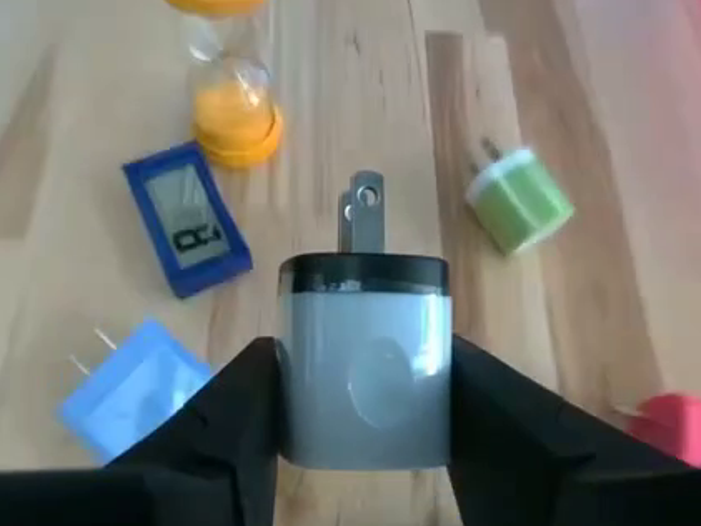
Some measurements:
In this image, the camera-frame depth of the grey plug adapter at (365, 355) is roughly 87 millimeters.
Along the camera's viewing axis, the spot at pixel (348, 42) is 284 millimeters out.
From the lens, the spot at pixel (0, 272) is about 216 millimeters away.
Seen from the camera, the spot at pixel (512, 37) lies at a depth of 297 millimeters.
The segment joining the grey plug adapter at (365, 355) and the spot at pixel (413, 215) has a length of 167 millimeters.
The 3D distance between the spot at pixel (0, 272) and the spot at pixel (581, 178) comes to 266 millimeters.
